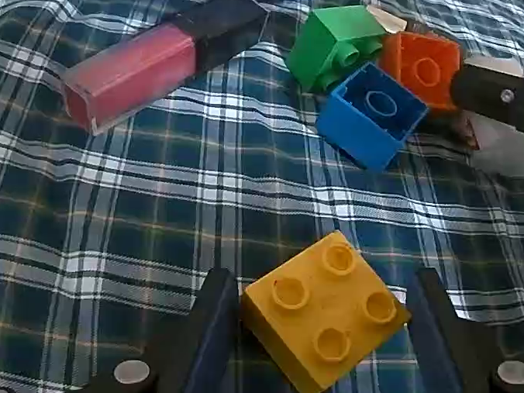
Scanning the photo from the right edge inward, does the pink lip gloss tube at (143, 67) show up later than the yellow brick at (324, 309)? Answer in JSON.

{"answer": "yes"}

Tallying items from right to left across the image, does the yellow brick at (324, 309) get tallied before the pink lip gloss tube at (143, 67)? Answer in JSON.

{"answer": "yes"}

